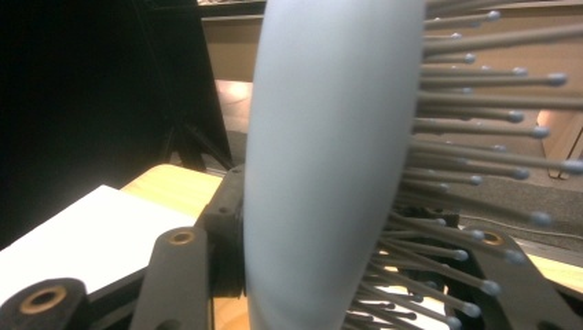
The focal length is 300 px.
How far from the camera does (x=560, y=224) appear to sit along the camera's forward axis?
3.479 ft

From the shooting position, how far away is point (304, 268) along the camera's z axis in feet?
0.189

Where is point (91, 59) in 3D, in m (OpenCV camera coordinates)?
(-0.732, -0.386, 1.088)

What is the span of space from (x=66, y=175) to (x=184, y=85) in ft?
1.877

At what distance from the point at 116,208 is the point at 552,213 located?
54.95 inches

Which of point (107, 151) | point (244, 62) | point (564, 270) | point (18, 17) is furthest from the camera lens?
point (244, 62)

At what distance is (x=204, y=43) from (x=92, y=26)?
38.8 cm

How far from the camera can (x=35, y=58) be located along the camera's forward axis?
0.942 metres

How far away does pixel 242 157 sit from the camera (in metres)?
1.742

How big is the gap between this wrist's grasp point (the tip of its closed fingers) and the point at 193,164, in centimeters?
155.1

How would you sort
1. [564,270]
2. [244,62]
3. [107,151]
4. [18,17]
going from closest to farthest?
[564,270]
[18,17]
[107,151]
[244,62]

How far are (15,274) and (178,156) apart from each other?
1278 mm

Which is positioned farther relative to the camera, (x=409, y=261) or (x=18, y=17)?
(x=18, y=17)

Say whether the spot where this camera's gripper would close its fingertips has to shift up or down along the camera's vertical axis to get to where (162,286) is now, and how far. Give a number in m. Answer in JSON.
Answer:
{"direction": "down", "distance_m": 0.018}

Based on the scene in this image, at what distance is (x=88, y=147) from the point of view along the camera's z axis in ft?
3.753

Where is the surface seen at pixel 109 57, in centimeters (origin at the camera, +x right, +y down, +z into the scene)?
(-70.0, -41.6, 114.4)

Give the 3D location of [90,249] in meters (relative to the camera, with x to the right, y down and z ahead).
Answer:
(-0.227, 0.096, 0.336)

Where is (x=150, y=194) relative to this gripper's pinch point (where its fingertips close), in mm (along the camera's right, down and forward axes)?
(-218, 38, 331)

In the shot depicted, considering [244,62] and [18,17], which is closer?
[18,17]

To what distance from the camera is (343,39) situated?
4.5 cm

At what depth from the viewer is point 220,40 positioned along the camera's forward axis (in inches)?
66.77

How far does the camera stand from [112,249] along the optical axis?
33.2 centimetres

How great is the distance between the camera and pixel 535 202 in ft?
3.778

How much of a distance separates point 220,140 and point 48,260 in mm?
1182

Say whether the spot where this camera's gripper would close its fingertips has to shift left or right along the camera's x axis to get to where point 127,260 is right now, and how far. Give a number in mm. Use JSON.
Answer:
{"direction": "left", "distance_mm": 183}

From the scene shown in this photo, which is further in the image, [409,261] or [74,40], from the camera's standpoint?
[74,40]
